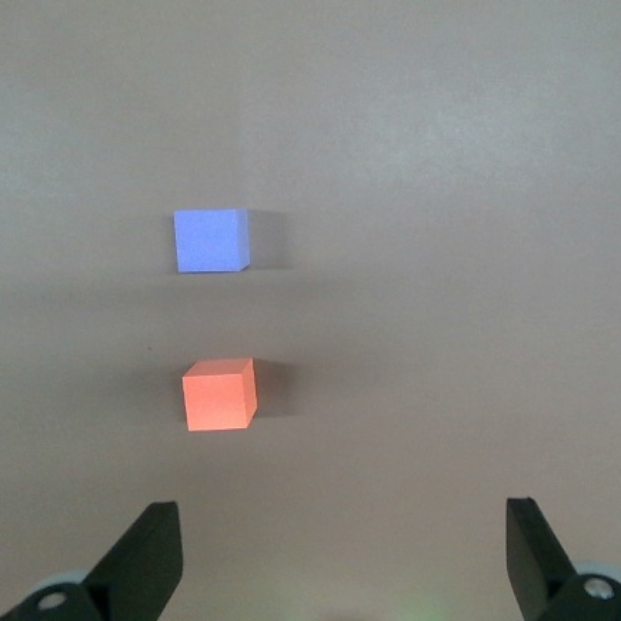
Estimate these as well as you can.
In the wrist camera image, what side-to-side and up-down translation aligns the tool tip with the blue block at (213,237), in inches? No need to be exact.
left by 6, then up by 3
What's the left-right separation from the fingertips to the orange block at (220,387), in inches? No need to be exact.
left by 6
Camera-to-orange block at (220,387) range, in inches? No need to be exact.
22
Tell me how far into the scene the blue block at (213,237) sits, measured from the camera. In inches, please. No need to be exact.
21
